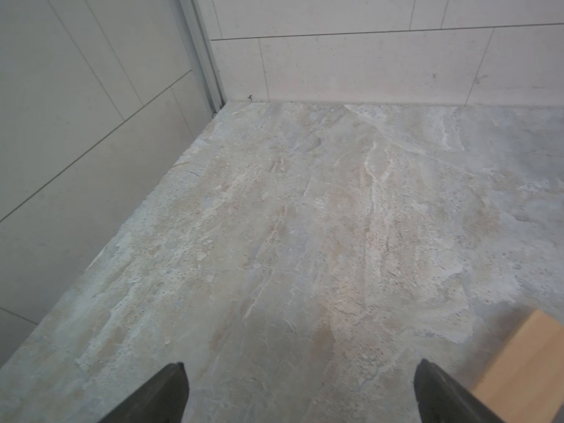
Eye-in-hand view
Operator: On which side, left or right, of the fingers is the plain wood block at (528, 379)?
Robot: right
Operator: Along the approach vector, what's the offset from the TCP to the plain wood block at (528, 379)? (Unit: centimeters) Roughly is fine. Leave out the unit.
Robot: 3
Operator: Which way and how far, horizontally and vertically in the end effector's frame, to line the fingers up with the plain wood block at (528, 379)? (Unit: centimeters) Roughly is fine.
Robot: right: 13, down: 4
